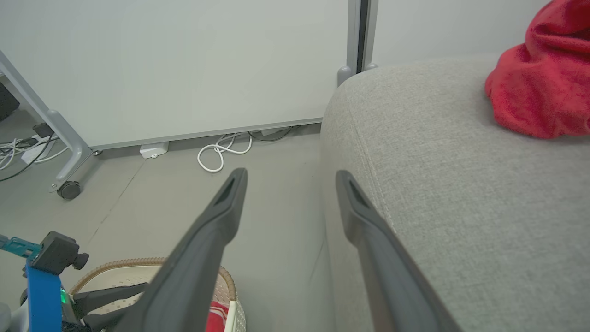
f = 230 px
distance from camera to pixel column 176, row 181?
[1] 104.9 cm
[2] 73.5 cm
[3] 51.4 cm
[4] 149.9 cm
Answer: 2
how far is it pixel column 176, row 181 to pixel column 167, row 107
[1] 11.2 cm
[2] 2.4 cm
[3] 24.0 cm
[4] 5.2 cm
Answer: 3
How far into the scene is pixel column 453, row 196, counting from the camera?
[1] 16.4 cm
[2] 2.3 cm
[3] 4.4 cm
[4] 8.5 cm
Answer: 1
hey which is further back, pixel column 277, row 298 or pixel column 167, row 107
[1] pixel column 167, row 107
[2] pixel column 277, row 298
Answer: 1
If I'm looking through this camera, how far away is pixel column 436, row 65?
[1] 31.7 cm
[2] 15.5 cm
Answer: 1
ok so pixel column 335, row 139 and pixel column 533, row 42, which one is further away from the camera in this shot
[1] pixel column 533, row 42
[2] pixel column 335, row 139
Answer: 2
